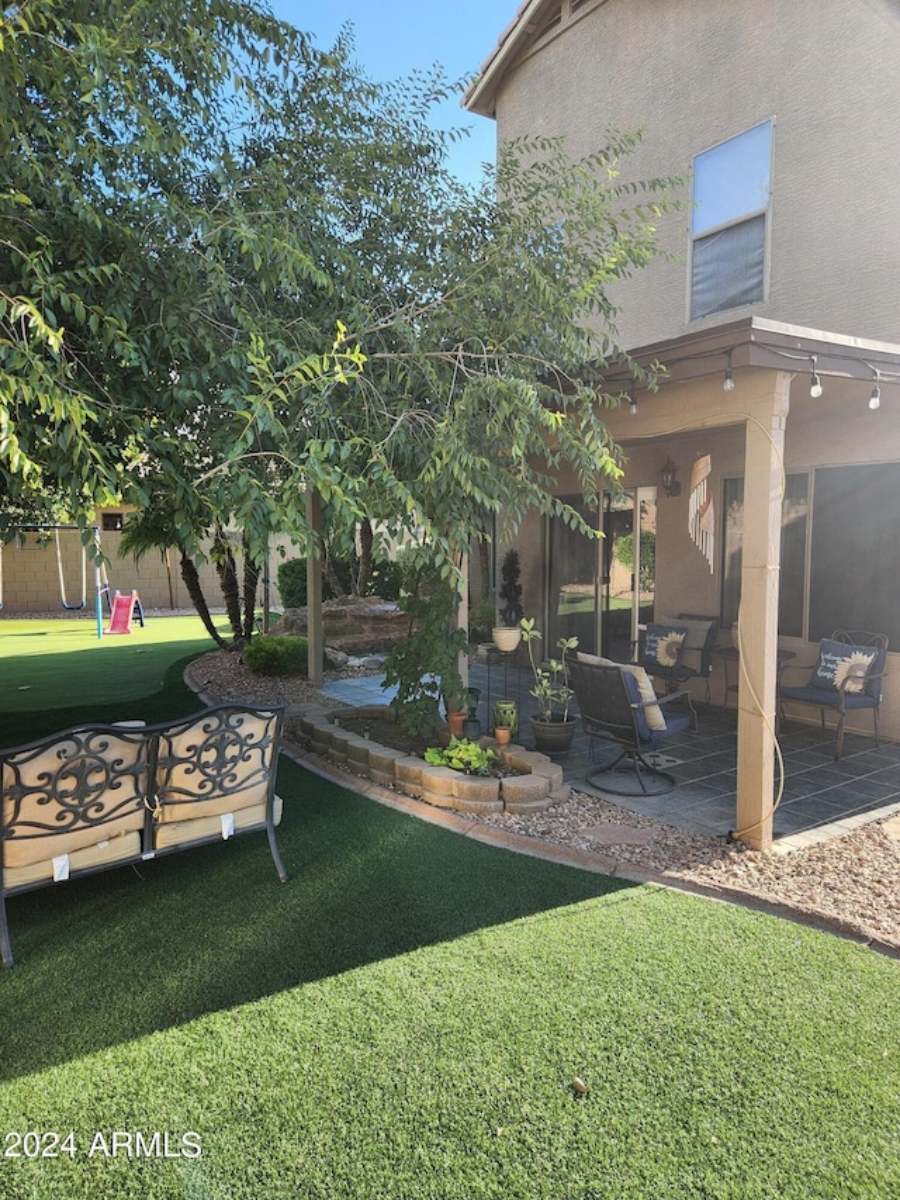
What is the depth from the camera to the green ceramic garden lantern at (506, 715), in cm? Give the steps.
Edges: (511, 700), (511, 736)
Actual size across the line of sight ≈ 29.2 cm
Size in the image = 736 − 700 = 36 px
Focal length ≈ 730 px
Depth = focal length × actual size ÷ size in the image = 730 × 29.2 ÷ 36 = 592.1 cm
